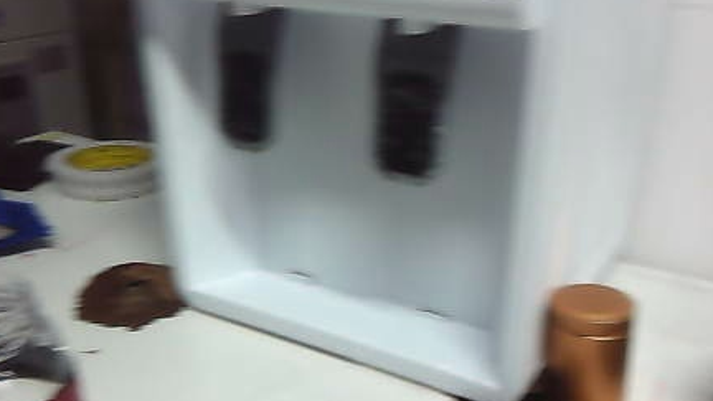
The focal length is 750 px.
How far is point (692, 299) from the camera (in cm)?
55.6
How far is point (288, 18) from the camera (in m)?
0.41
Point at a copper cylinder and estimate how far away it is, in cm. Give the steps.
Location: (590, 314)
Endpoints: (546, 348), (627, 356)
Span in pixels = √((627 − 546)² + (356 − 348)²) = 81 px
Real span ≈ 4.3 cm
Distance = focal length × real span / span in pixels = 750 × 4.3 / 81 = 39.8 cm
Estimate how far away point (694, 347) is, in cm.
49.9
